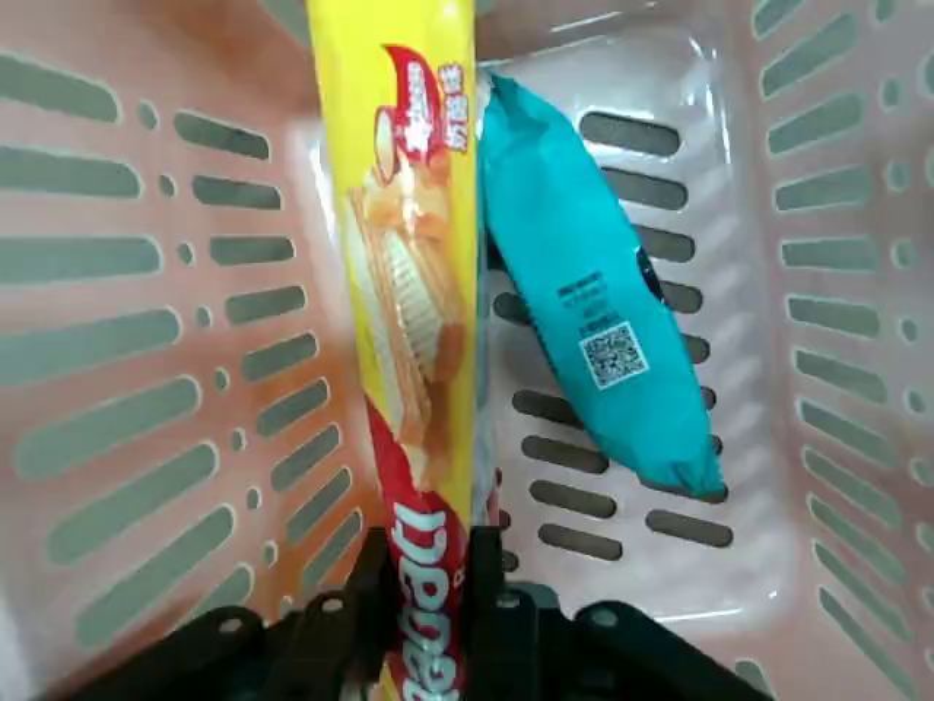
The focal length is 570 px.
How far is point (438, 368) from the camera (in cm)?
10.6
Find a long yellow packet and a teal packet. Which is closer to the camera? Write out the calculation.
Long yellow packet: at (403, 291), depth: about 10.0 cm
Teal packet: at (593, 343), depth: about 15.8 cm
Comparison: 10.0 < 15.8
Answer: long yellow packet
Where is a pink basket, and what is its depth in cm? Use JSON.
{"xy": [132, 365], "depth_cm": 11.9}
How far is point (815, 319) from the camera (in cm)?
16.3
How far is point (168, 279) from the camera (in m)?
0.134
